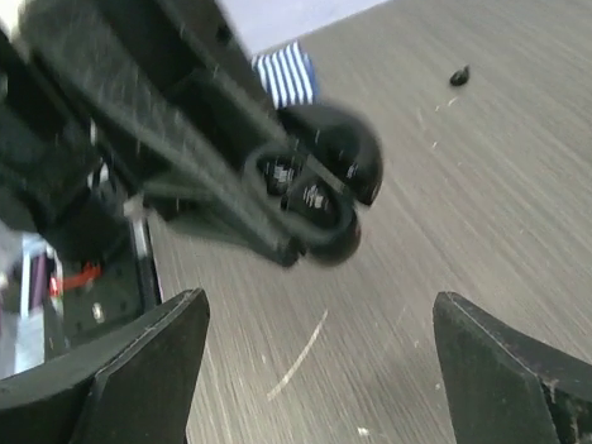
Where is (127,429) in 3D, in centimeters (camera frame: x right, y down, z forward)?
(-3.2, 3.9, 9.4)

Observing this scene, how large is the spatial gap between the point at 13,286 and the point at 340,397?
1.138 ft

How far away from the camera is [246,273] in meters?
0.427

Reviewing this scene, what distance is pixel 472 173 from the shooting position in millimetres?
434

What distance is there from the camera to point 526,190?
16.00 inches

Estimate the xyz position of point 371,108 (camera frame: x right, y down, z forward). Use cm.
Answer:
(8.1, -12.1, 53.1)

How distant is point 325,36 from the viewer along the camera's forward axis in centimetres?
65.4

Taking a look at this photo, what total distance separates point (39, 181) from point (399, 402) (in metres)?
0.298

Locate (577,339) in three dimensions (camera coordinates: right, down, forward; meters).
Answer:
(0.187, 0.078, 0.315)

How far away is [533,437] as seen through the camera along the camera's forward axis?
7.5 cm

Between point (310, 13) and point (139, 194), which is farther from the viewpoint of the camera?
point (310, 13)

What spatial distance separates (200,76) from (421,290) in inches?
9.42

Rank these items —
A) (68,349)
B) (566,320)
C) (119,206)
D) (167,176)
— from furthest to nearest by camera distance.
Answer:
1. (119,206)
2. (68,349)
3. (566,320)
4. (167,176)

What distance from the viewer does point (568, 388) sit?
7.1 centimetres

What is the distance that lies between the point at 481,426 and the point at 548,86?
47.0cm

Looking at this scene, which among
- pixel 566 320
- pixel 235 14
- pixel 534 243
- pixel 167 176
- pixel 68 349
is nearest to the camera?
pixel 167 176

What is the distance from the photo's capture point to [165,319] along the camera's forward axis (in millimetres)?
119

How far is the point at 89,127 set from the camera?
0.656 feet

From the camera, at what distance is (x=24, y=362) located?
1.393 feet

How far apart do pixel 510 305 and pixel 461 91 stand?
256 mm

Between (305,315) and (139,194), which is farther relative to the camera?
(305,315)

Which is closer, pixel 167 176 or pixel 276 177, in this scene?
pixel 276 177

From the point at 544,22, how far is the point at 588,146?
0.689 ft
